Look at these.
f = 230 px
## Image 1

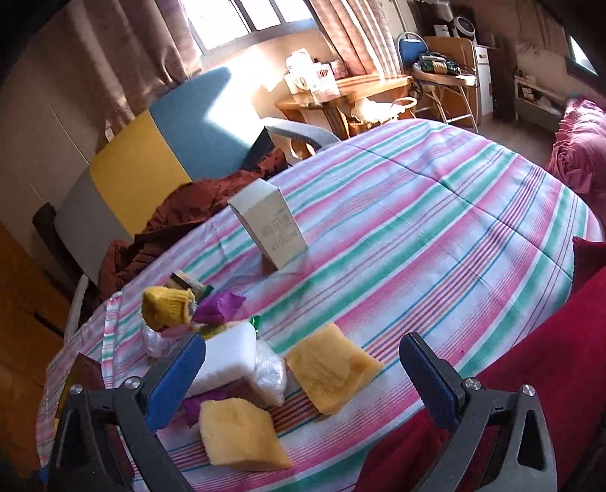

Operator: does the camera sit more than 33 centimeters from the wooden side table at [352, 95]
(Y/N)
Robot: Y
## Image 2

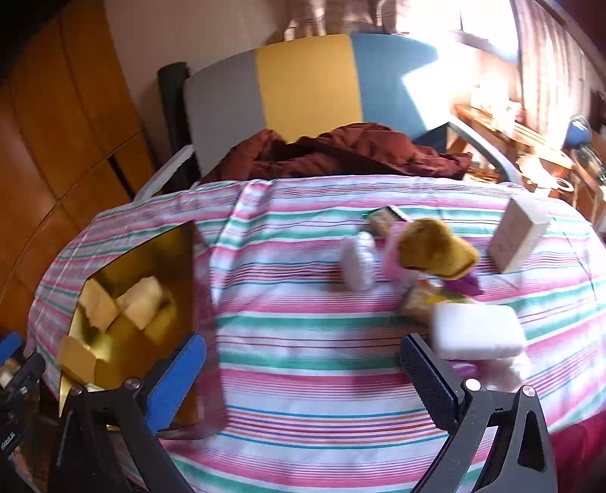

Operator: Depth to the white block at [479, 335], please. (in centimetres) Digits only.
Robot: 14.8
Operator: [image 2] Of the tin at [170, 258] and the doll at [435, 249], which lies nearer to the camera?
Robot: doll
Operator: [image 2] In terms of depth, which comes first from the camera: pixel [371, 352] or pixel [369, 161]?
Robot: pixel [371, 352]
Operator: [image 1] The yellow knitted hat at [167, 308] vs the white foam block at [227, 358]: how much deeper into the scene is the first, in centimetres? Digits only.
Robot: 3.5
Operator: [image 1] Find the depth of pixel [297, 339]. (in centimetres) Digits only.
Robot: 23.0
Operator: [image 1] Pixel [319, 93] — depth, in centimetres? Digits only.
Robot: 85.9
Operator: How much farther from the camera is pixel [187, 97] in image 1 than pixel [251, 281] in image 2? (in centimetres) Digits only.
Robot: 40.3
